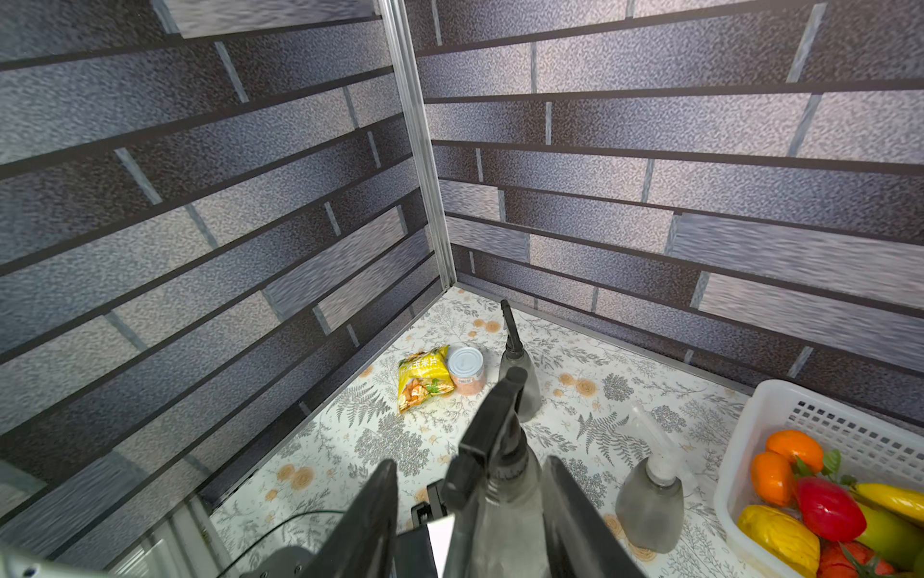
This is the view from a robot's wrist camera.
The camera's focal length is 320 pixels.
1. Would a ruler show the yellow snack bag as wider than 51mm? True or false?
True.
2. Which has more distance from the camera: the black spray nozzle at <515, 346> or the yellow snack bag? Use a full sentence.
Of the yellow snack bag and the black spray nozzle at <515, 346>, the camera is farther from the yellow snack bag.
